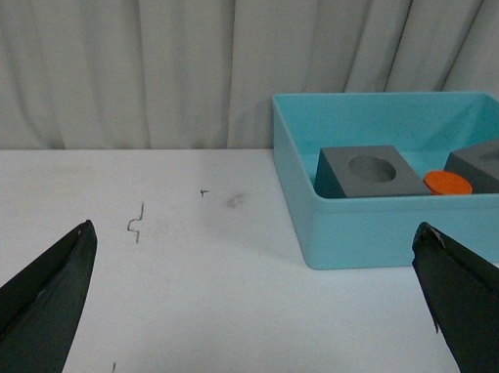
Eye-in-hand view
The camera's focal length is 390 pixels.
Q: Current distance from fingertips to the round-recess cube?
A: I estimate 37.5 cm.
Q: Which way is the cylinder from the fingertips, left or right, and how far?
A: Looks like 24.0 cm to the right.
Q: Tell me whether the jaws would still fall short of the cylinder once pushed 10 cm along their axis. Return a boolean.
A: true
